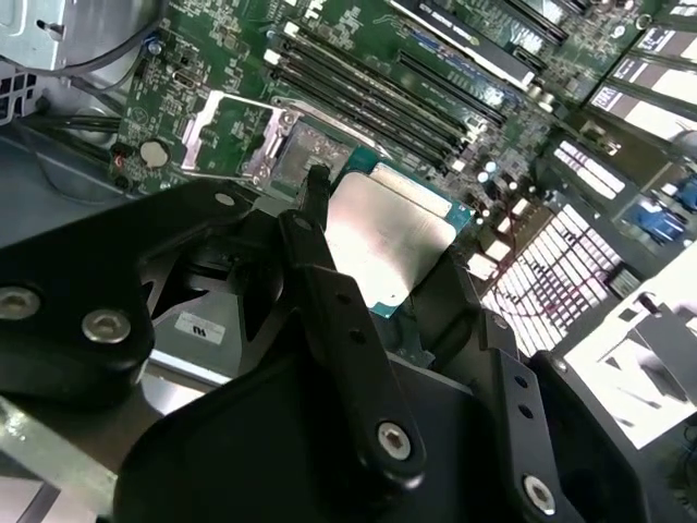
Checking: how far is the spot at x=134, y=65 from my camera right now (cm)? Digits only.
30.0
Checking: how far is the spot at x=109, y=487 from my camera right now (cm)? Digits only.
5.5
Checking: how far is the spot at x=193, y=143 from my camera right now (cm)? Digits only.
27.5
